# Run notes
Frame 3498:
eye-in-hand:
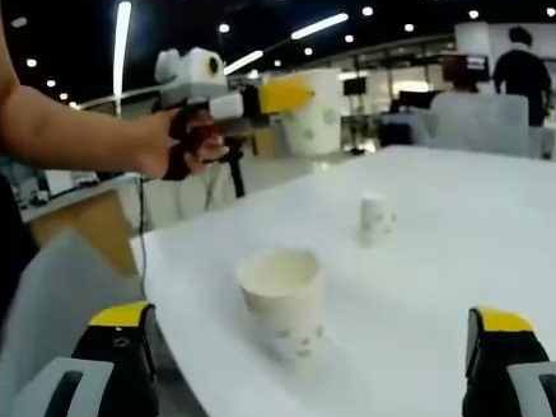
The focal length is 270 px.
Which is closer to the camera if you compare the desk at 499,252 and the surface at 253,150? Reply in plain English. Between the desk at 499,252 and the surface at 253,150, the one more in the foreground is the desk at 499,252.
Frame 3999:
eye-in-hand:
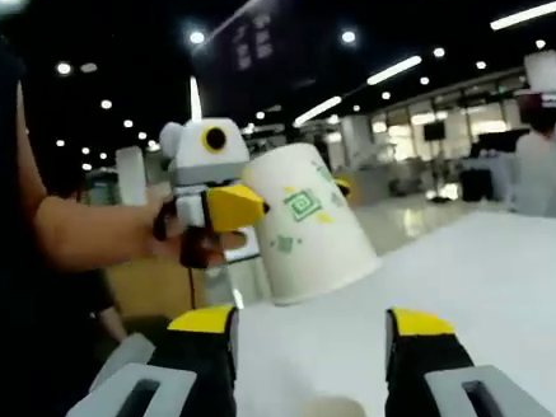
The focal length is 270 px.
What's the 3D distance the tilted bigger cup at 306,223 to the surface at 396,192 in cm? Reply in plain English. The Euclidean distance from the tilted bigger cup at 306,223 to the surface at 396,192 measures 557.2 cm.
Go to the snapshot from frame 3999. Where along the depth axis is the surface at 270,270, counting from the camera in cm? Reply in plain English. The camera sees the surface at 270,270 at a depth of 14.8 cm.
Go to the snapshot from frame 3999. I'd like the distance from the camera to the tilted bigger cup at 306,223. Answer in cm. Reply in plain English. The photo places the tilted bigger cup at 306,223 at a depth of 13.6 cm.
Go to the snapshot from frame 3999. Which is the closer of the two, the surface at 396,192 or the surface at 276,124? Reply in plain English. From the camera's viewpoint, the closer of the surface at 396,192 and the surface at 276,124 is the surface at 396,192.
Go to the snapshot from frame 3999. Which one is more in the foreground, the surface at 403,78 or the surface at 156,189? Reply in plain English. Measured from the camera, the closer of the surface at 403,78 and the surface at 156,189 is the surface at 403,78.
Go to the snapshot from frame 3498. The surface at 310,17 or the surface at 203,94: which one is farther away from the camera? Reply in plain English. For the surface at 310,17 versus the surface at 203,94, the deeper object is the surface at 310,17.
